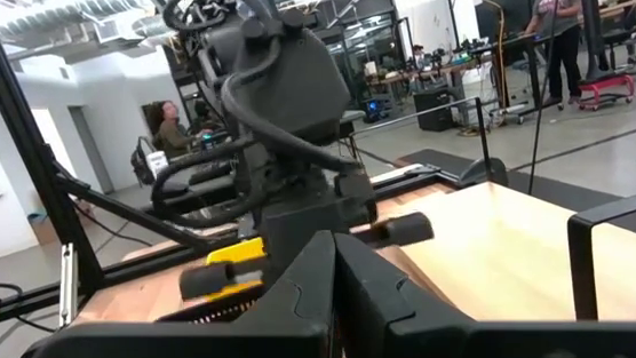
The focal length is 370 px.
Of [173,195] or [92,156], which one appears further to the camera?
[92,156]

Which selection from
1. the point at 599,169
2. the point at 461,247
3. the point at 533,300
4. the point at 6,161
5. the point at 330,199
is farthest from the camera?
the point at 6,161

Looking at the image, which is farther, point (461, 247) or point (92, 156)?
point (92, 156)

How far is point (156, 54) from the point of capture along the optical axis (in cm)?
437.0

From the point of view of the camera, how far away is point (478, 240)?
0.474 metres

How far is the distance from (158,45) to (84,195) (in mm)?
4338

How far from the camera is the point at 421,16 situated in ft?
14.382

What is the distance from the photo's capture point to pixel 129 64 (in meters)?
4.335

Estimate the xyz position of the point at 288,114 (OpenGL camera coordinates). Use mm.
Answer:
(-17, 36, -208)

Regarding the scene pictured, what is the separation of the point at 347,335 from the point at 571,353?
57 millimetres

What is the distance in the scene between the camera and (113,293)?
0.661 meters

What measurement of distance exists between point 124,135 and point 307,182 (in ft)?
15.959

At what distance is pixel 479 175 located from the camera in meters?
0.689

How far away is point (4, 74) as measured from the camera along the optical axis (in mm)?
587

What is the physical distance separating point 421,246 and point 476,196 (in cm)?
16.4

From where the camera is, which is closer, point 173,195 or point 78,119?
point 173,195

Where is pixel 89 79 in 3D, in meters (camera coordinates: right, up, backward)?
(-2.749, 1.199, -4.297)

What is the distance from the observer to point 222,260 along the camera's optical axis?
0.882ft

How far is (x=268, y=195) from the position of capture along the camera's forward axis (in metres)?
0.236

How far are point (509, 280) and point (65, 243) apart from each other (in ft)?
2.358

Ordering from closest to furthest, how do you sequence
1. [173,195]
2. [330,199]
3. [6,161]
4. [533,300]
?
[330,199]
[533,300]
[173,195]
[6,161]

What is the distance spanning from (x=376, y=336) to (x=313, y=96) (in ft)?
0.553

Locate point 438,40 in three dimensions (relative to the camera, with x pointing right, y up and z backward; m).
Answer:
(1.388, 1.599, -4.324)
